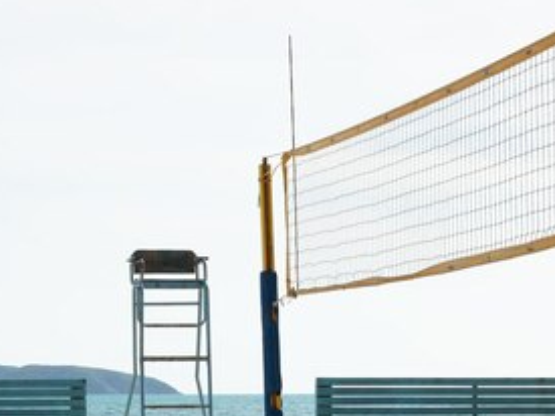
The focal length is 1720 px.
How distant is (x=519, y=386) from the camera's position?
12.8 meters

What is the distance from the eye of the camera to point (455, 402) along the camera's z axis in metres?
12.7

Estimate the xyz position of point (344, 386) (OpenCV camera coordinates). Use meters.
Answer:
(0.48, 1.30, 12.52)

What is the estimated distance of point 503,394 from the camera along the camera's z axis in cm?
1275

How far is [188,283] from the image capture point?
1243cm

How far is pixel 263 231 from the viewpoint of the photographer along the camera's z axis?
11.9 metres

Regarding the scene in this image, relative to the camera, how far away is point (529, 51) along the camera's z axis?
8.62m

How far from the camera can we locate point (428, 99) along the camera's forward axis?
982 centimetres

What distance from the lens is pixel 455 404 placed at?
12666 millimetres

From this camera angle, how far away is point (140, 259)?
1228cm

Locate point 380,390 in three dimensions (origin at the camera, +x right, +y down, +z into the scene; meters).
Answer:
(0.75, 1.33, 12.56)

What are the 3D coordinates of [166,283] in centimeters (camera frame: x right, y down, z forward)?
(-80, 55, 1241)

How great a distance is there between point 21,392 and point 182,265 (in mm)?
1532
